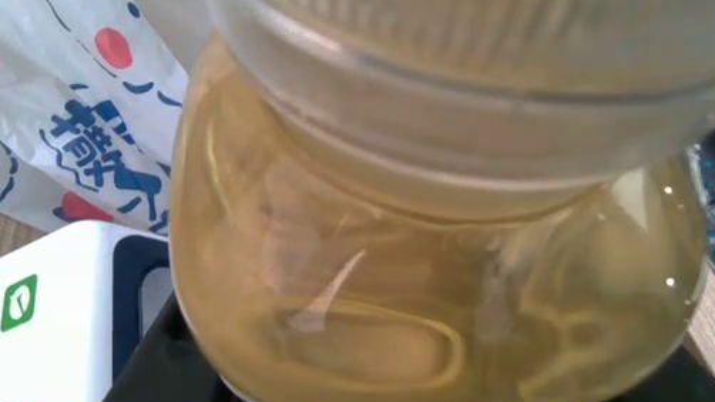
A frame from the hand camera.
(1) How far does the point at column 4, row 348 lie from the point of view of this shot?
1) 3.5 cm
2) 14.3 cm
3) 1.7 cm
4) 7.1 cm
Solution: 2) 14.3 cm
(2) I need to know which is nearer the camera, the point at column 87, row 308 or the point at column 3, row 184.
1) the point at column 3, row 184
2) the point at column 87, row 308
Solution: 2) the point at column 87, row 308
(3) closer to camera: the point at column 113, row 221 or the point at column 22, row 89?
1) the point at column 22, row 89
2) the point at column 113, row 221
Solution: 1) the point at column 22, row 89
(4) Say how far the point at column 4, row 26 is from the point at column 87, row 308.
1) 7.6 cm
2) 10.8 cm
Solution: 2) 10.8 cm
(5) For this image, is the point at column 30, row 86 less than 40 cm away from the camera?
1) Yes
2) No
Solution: 1) Yes
